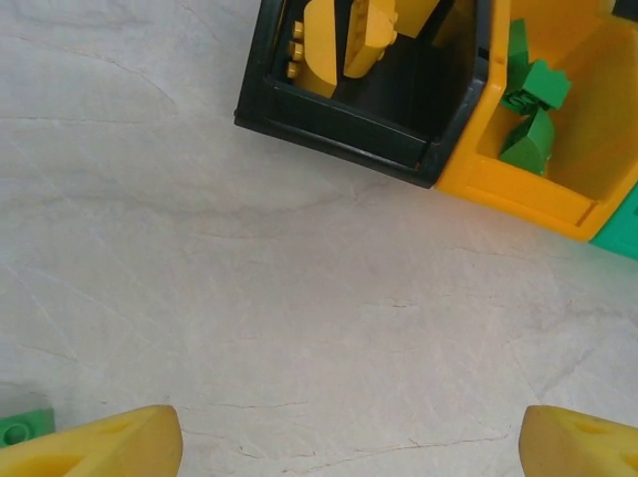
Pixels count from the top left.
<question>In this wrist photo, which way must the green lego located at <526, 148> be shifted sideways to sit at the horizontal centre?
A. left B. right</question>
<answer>A</answer>
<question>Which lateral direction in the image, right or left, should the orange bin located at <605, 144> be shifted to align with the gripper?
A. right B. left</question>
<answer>B</answer>
